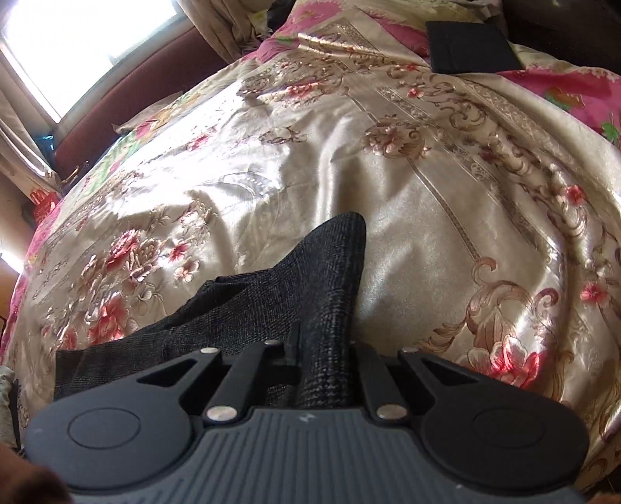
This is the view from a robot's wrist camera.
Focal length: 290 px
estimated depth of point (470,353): 17.1 cm
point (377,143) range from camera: 32.9 cm
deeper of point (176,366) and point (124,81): point (124,81)
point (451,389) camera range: 6.1 cm
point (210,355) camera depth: 8.1 cm
